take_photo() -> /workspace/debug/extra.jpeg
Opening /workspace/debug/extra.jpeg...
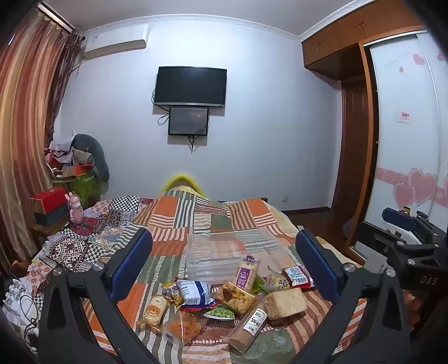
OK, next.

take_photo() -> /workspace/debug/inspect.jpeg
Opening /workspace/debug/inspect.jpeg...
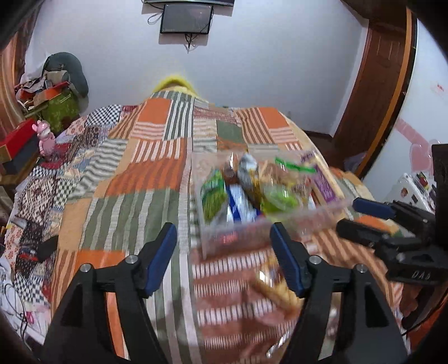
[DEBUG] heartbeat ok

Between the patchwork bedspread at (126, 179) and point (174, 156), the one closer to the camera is the patchwork bedspread at (126, 179).
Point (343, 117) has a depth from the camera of 1.82 metres.
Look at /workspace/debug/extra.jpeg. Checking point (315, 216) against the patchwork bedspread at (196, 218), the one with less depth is the patchwork bedspread at (196, 218).
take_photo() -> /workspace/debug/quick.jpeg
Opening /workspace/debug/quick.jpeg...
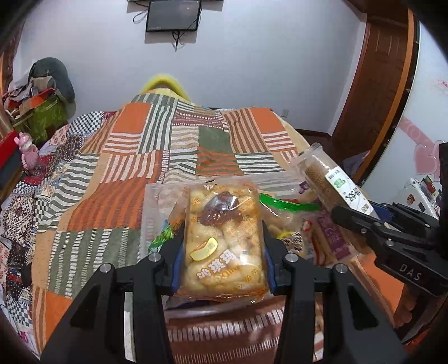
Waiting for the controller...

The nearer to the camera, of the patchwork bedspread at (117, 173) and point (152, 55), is the patchwork bedspread at (117, 173).
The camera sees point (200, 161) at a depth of 0.44 metres.
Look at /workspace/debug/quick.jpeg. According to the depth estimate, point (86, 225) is 0.22 metres from the camera.
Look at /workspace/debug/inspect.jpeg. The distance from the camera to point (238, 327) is 0.15 metres.
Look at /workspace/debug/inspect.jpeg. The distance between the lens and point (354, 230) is 0.11 metres.
